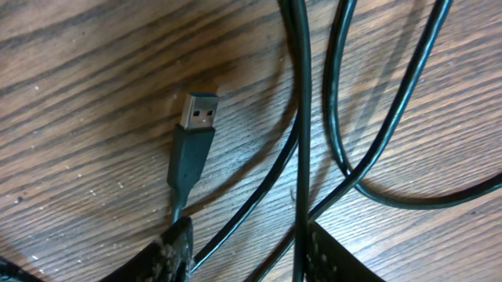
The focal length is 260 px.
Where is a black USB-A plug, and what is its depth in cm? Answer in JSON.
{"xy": [194, 130], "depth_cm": 9.2}
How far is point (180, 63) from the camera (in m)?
0.089
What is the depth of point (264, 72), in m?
0.094
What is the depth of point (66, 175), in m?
0.105
